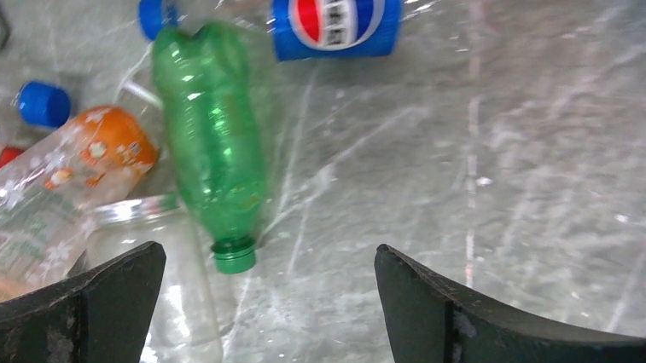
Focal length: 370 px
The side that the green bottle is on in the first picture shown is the left.
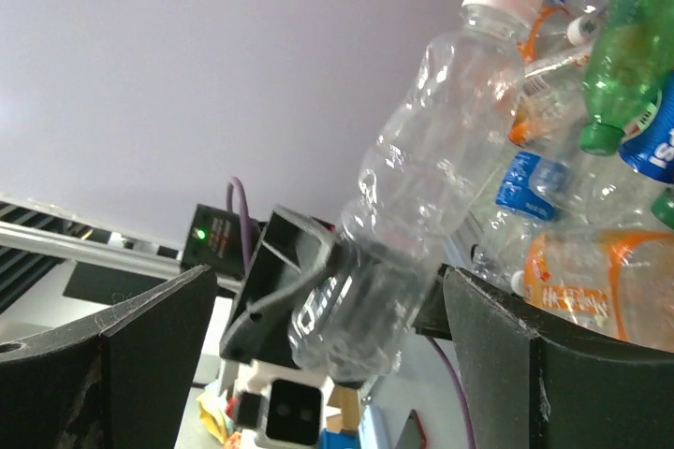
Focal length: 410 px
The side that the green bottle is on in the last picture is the right.
